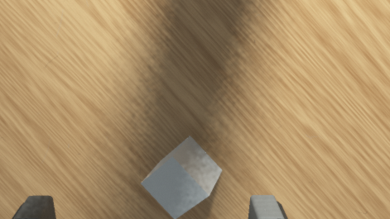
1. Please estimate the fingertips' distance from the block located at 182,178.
About 8.2 cm straight-line.
